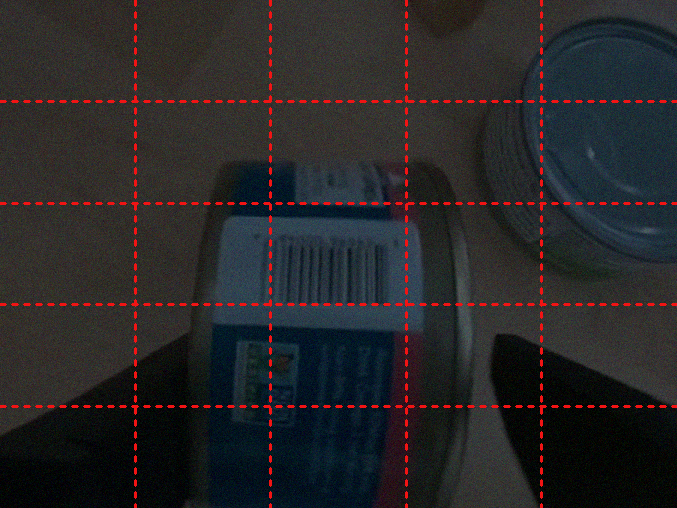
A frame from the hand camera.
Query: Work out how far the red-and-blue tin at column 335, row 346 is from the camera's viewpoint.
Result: The camera is 7.6 centimeters from the red-and-blue tin at column 335, row 346.
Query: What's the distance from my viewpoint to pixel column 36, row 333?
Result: Its depth is about 14.4 centimeters.
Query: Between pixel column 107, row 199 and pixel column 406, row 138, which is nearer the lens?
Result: The nearer one is pixel column 107, row 199.
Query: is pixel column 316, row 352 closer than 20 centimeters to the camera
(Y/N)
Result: Y
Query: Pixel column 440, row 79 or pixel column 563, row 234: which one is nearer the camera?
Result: Pixel column 563, row 234, it seems.
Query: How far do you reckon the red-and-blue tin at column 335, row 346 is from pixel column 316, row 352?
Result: Straight line: 0.3 centimeters.
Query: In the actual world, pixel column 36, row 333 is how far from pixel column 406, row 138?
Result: I'd say 13.9 centimeters.
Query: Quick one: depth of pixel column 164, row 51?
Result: Somewhere near 17.5 centimeters.
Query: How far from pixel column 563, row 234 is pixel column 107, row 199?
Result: 14.6 centimeters or so.
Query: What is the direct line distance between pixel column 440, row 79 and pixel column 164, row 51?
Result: Somewhere around 10.3 centimeters.
